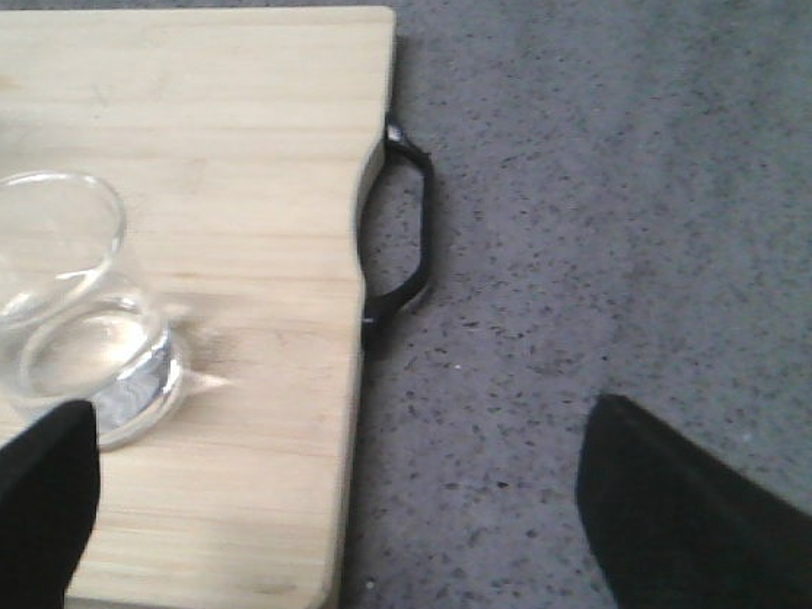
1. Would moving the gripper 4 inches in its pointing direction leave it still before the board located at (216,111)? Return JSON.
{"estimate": true}
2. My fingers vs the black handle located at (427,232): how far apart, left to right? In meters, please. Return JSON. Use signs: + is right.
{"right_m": 0.029}
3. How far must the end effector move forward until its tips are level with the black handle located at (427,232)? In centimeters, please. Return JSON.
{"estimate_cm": 13.9}
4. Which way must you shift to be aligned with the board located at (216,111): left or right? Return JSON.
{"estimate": "left"}
